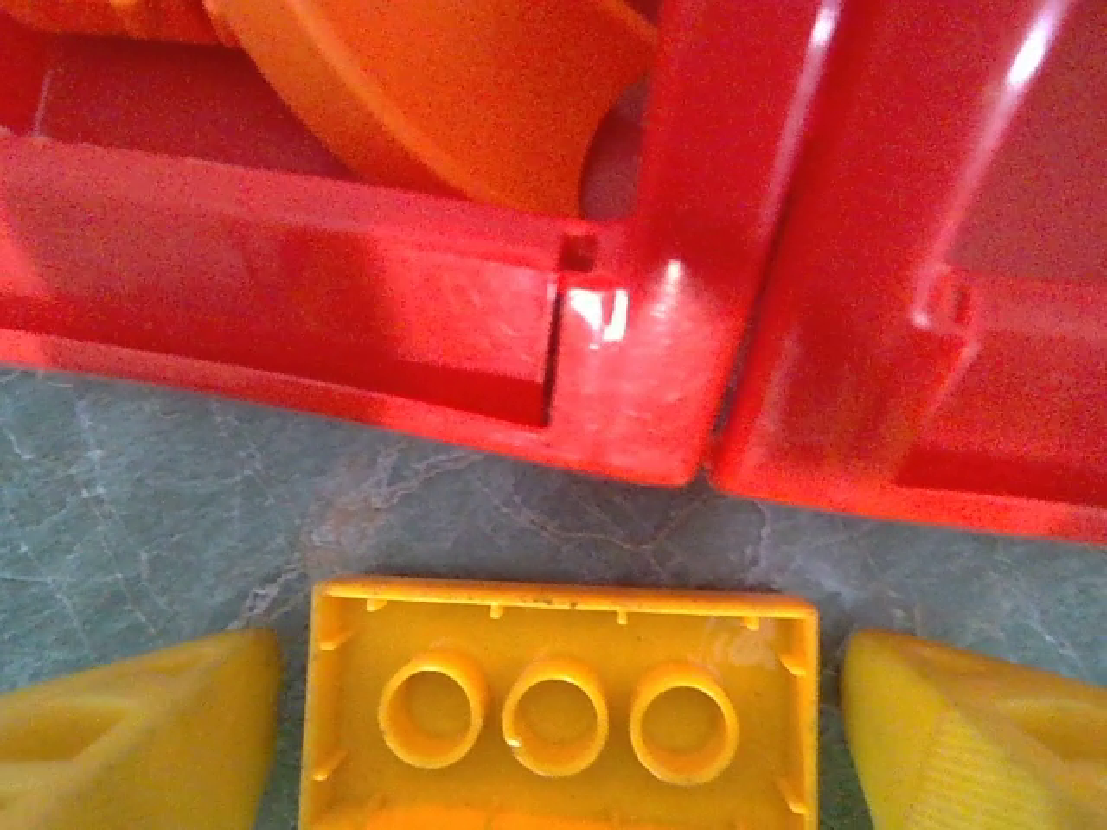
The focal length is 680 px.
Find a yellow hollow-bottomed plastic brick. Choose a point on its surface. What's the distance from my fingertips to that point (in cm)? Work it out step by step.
Where the fingertips would meet: at (563, 663), depth ≈ 9.3 cm
Yellow hollow-bottomed plastic brick: at (474, 704), depth ≈ 8.4 cm
Forward = object depth − fingertip depth = 8.4 − 9.3 = -0.9 cm
Right of the fingertips ≈ -1.1 cm
Down from the fingertips ≈ 0.2 cm
Distance = √(forward² + right² + down²) = √((-0.9)² + (-1.1)² + 0.2²) = 1.4 cm
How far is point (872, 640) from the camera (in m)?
0.086
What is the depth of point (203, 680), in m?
0.075
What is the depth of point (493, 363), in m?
0.064
